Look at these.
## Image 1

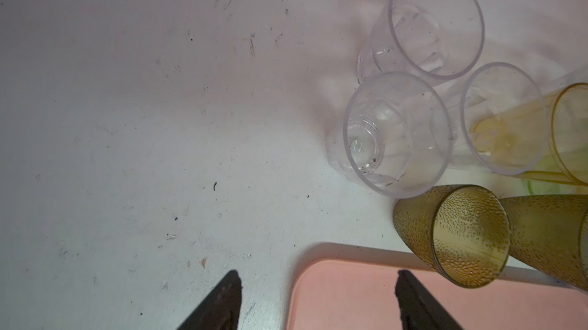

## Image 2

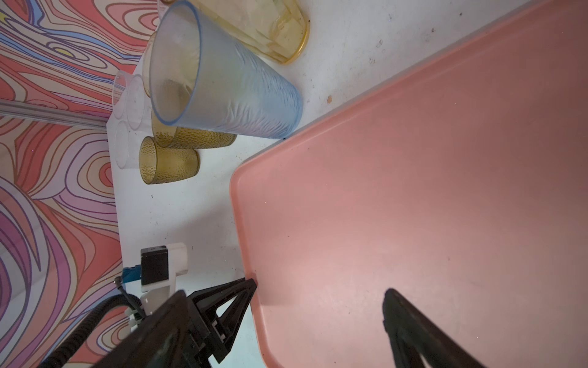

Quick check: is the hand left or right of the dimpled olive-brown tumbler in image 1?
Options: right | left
left
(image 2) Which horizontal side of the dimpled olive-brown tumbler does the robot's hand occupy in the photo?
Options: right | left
right
